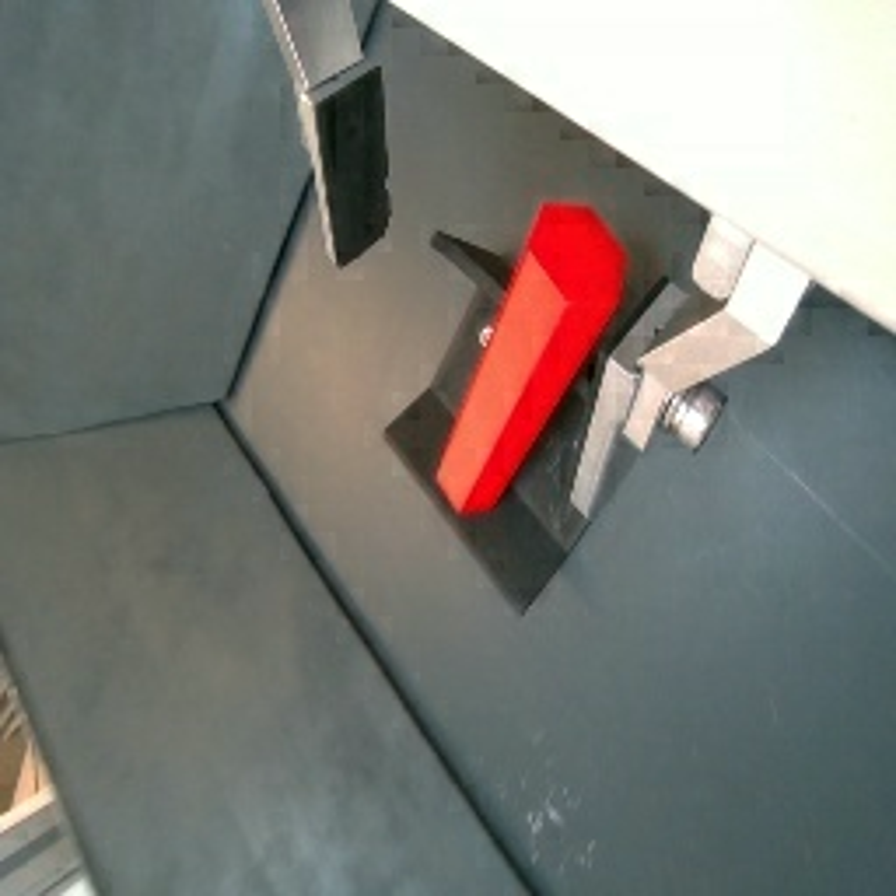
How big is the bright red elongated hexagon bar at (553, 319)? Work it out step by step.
Actual span ≈ 14.5 cm
Edges: (479, 509), (595, 215)
Span in pixels = √((595 − 479)² + (509 − 215)²) = 316 px
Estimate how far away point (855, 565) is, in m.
0.255
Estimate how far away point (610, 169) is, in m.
0.299
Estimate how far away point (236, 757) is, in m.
0.376
